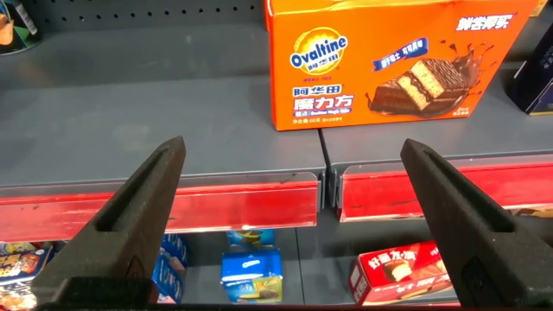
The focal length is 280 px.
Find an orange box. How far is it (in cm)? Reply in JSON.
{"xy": [381, 60], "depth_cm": 20.6}
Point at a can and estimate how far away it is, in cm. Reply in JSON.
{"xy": [20, 34], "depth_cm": 37.4}
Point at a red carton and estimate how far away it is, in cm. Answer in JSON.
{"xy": [398, 273], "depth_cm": 45.4}
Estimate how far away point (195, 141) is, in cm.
25.0
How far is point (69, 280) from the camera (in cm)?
6.0
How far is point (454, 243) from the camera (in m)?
0.09
